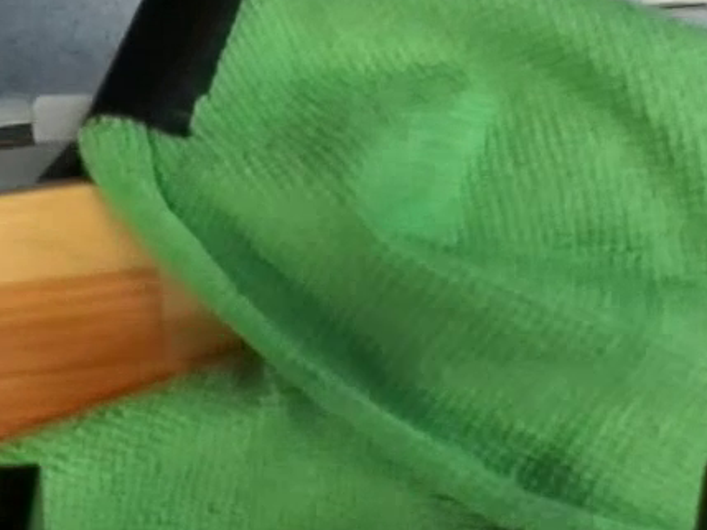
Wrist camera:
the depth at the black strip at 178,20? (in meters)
approx. 0.23 meters
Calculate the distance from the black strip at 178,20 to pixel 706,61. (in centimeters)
approx. 9 centimeters
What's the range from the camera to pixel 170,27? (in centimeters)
approx. 23 centimeters
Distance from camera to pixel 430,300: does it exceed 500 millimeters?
no
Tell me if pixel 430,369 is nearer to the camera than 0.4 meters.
yes
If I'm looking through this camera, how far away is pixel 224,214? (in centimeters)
approx. 22 centimeters
